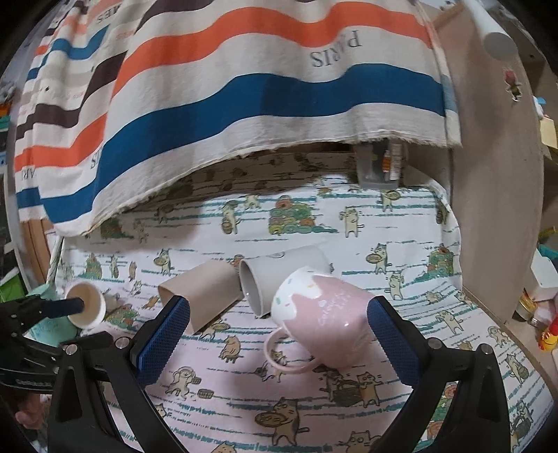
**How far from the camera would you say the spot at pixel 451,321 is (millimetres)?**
205 millimetres

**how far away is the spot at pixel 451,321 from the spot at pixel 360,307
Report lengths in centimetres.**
18.0 centimetres

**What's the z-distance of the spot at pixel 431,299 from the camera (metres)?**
0.281 metres

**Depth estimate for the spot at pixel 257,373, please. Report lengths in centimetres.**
18.7 centimetres

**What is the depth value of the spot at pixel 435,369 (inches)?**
1.8 inches

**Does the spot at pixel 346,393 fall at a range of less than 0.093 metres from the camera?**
no

